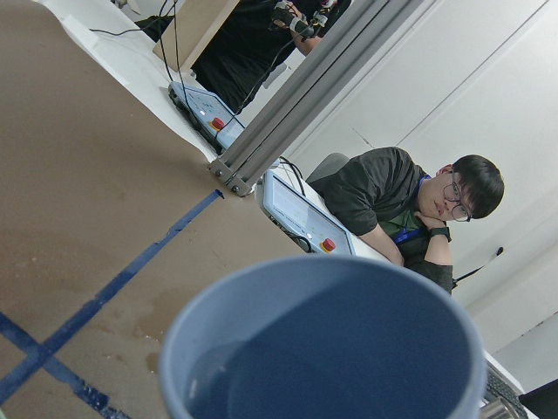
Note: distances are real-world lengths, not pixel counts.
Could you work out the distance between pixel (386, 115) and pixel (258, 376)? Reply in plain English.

Looks like 93 inches.

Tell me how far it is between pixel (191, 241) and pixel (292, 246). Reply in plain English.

The distance is about 8 inches.

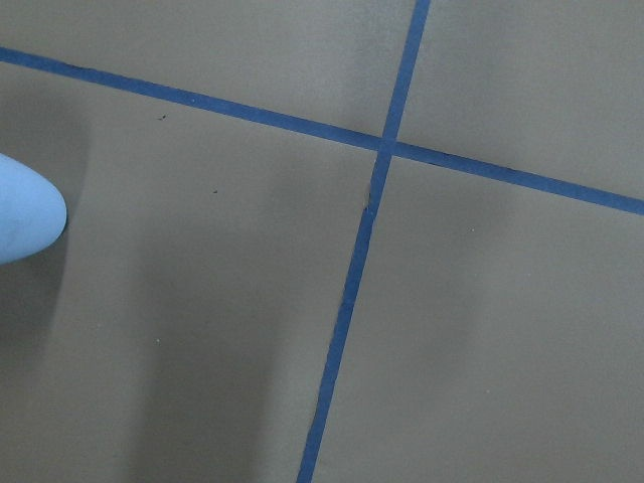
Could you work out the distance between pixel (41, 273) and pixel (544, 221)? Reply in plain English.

Looks like 14 inches.

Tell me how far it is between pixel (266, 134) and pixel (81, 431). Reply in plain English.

The distance is about 10 inches.

